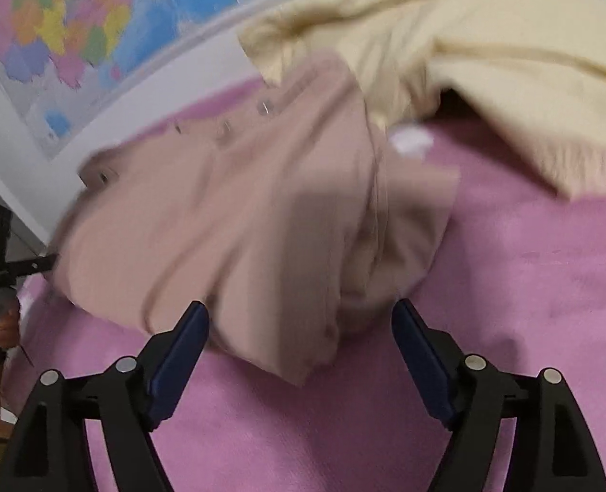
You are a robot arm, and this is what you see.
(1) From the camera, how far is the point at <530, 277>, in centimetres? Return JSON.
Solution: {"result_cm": 11}
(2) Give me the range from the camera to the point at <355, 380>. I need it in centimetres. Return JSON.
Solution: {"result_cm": 12}
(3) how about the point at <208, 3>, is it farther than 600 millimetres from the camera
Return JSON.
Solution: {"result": false}
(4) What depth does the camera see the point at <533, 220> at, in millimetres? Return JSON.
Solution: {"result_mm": 124}
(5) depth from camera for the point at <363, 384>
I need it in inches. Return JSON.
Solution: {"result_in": 5}
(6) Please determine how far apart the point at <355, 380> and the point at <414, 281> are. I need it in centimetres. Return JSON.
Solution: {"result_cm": 5}
